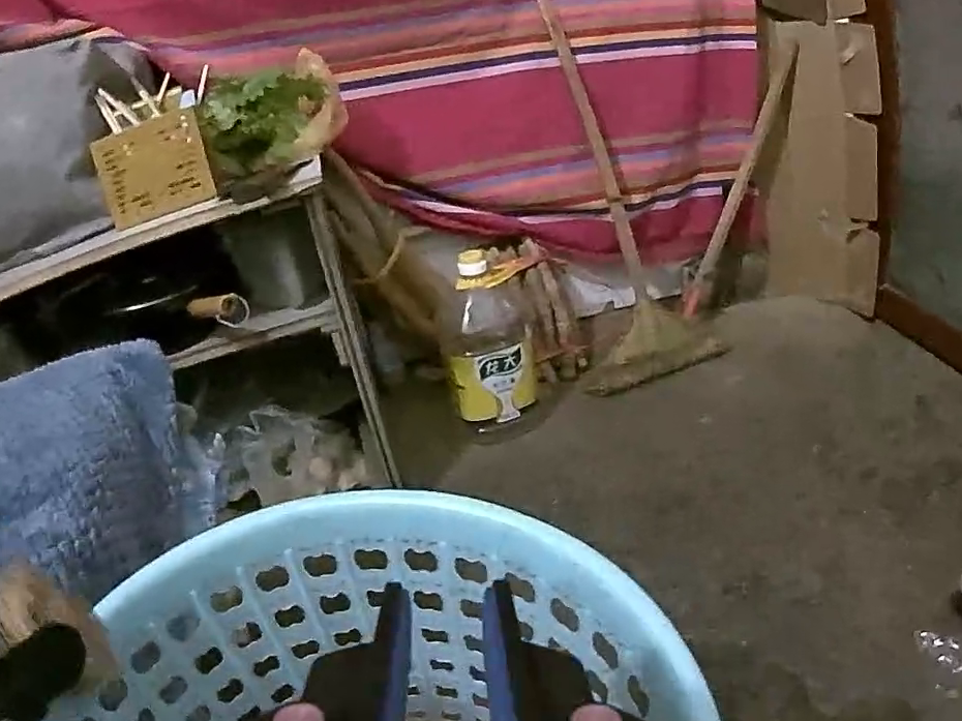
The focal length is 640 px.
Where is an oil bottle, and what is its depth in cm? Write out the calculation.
Pixel: (489, 358)
Opposite edges: (467, 249), (504, 428)
Apparent size = √((504 − 467)² + (428 − 249)²) = 183 px
Actual size ≈ 32.5 cm
Depth = focal length × actual size ÷ apparent size = 640 × 32.5 ÷ 183 = 113.7 cm
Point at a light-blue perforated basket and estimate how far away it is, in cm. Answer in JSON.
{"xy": [219, 629], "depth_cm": 27.4}
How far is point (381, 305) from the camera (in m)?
1.16
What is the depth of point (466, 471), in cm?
111.4
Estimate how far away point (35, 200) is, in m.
0.74
